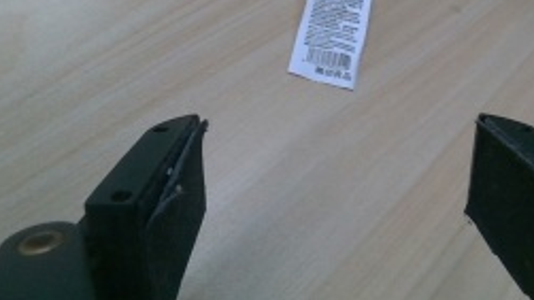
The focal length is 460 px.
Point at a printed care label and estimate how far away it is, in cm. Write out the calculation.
Location: (339, 3)
Edge pixels: (307, 8), (366, 20)
Span in pixels = √((366 − 307)² + (20 − 8)²) = 60 px
Real span ≈ 2.7 cm
Depth = focal length × real span / span in pixels = 460 × 2.7 / 60 = 20.7 cm
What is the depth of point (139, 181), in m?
0.07
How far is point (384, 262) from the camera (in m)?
0.15
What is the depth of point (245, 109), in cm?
17.6
